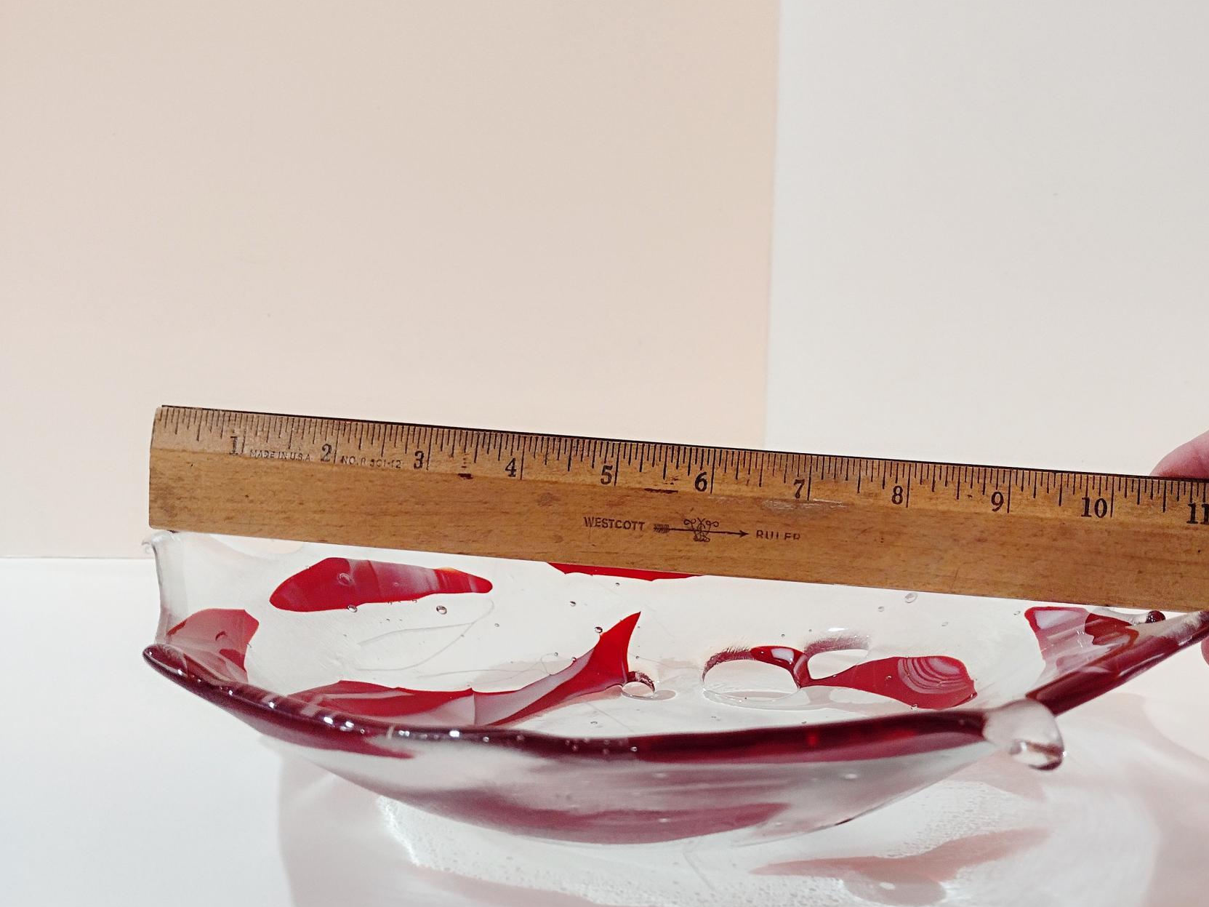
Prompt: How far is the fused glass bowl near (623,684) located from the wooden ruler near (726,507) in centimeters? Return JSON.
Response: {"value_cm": 6.6}

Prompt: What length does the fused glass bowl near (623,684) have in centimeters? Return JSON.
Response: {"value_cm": 27.4}

